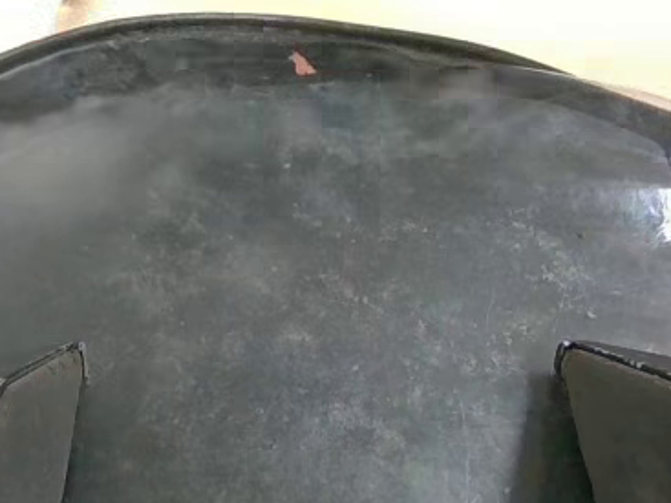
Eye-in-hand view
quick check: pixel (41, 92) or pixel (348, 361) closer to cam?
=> pixel (348, 361)
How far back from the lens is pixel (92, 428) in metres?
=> 0.099 m
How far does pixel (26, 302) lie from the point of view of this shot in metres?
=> 0.112 m
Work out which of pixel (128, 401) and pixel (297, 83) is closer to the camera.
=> pixel (128, 401)
